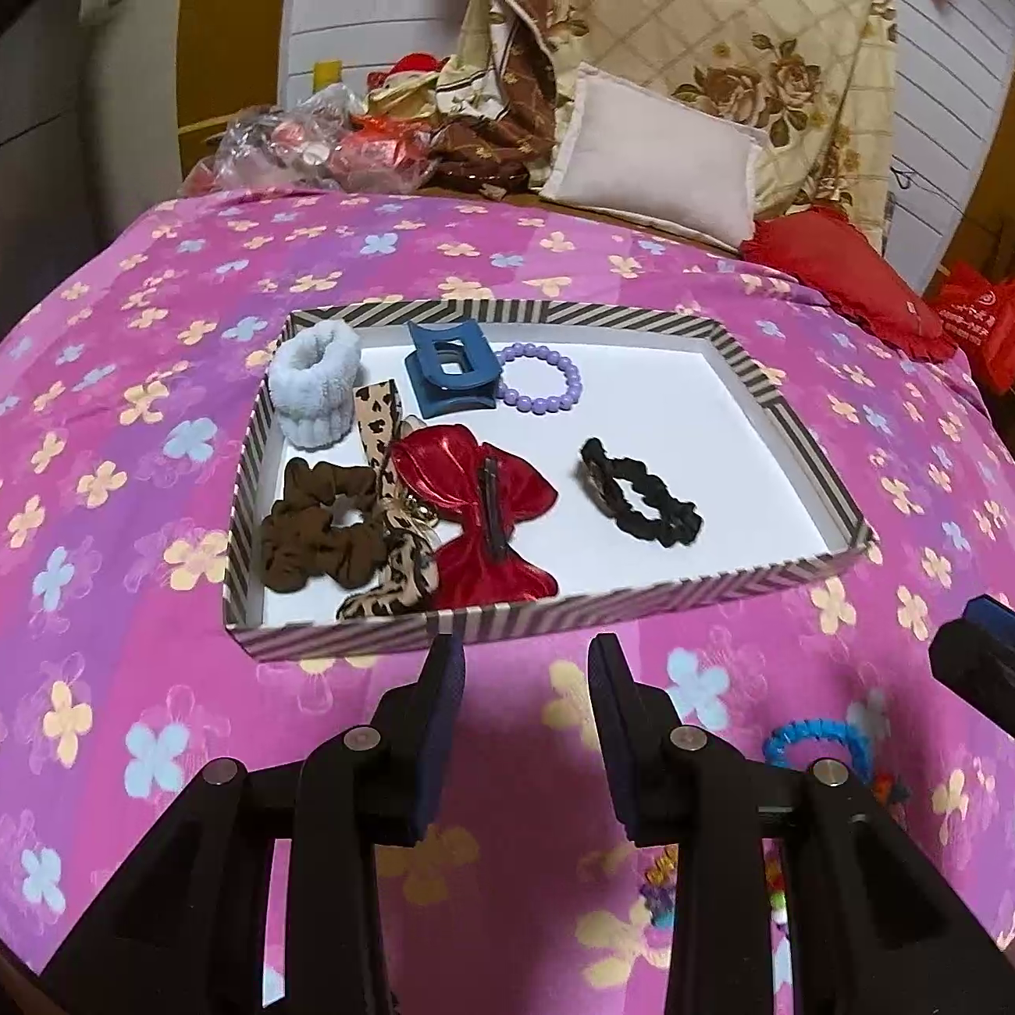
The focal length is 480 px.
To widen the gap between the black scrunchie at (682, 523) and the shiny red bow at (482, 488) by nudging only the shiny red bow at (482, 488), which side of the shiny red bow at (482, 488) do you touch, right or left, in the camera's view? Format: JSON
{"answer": "right"}

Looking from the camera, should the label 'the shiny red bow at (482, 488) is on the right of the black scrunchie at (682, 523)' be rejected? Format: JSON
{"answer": "yes"}

